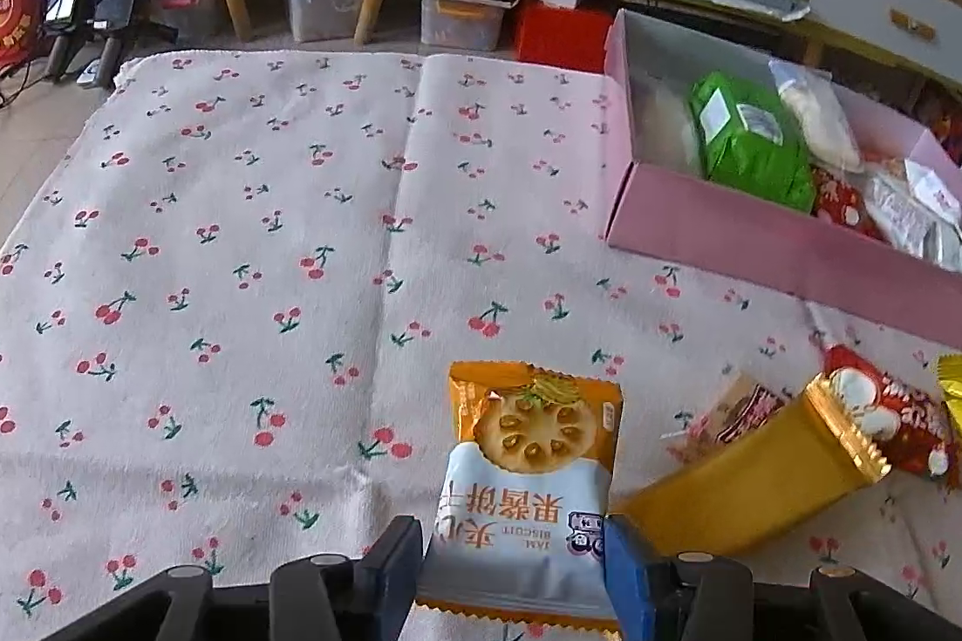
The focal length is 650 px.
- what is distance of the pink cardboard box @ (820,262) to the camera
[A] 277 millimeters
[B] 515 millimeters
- [A] 277 millimeters
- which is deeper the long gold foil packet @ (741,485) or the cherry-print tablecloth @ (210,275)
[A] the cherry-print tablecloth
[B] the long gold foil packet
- [A] the cherry-print tablecloth
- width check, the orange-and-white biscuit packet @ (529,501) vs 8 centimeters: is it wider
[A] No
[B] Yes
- [A] No
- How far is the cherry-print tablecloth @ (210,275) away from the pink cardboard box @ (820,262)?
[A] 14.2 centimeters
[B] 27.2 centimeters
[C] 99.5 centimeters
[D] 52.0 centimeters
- [B] 27.2 centimeters
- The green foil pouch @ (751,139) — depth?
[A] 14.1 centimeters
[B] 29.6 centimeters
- [B] 29.6 centimeters
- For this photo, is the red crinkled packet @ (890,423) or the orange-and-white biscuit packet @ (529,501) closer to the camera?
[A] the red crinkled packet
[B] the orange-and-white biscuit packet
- [B] the orange-and-white biscuit packet
